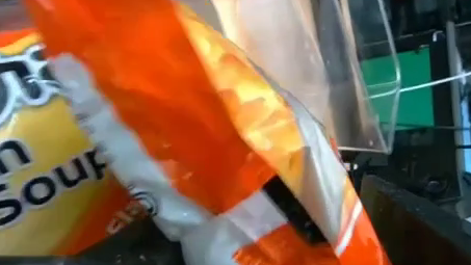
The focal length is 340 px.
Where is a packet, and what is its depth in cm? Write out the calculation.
Location: (216, 146)
Edge pixels: (121, 183), (268, 81)
Span in the image = sqrt((268 - 121)^2 + (183 - 81)^2) = 179 px
Actual span: about 3.8 cm
Depth = focal length * actual span / span in the image = 340 * 3.8 / 179 = 7.2 cm
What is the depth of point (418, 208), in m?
0.080
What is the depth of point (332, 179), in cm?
7.4
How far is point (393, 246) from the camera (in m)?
0.085
